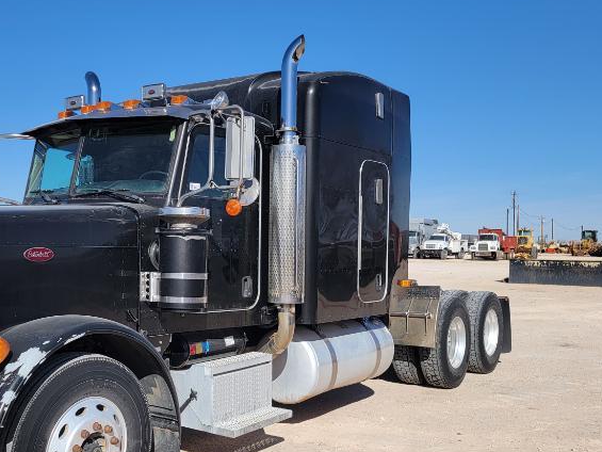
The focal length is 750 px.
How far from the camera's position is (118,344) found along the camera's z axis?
4442mm

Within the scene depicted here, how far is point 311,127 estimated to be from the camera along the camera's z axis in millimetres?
6465

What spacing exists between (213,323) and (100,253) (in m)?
1.28

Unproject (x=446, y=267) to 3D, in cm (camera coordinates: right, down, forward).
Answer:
(902, 257, 4800)

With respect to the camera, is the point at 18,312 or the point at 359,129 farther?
the point at 359,129

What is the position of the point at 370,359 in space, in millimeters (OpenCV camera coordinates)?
(683, 1341, 7598)

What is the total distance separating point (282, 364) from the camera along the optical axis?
6677mm

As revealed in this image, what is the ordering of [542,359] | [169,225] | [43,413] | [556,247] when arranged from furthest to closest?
[556,247] → [542,359] → [169,225] → [43,413]

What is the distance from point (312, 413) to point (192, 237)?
10.4 feet

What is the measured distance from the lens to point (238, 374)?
216 inches

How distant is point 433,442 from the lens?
21.3 feet

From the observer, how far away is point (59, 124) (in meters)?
5.59

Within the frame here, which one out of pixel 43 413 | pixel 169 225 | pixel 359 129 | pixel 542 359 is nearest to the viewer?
pixel 43 413

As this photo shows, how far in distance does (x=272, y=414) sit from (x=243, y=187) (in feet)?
5.78

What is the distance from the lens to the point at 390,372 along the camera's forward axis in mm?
9449

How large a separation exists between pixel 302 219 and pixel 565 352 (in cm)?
760

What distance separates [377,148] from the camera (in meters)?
7.56

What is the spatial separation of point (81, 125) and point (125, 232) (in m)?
1.17

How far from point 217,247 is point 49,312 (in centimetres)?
154

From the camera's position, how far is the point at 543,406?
808 centimetres

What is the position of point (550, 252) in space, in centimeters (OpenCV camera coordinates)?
(2027, 216, 6391)

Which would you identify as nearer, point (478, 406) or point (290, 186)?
point (290, 186)

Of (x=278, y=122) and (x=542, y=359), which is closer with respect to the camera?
(x=278, y=122)
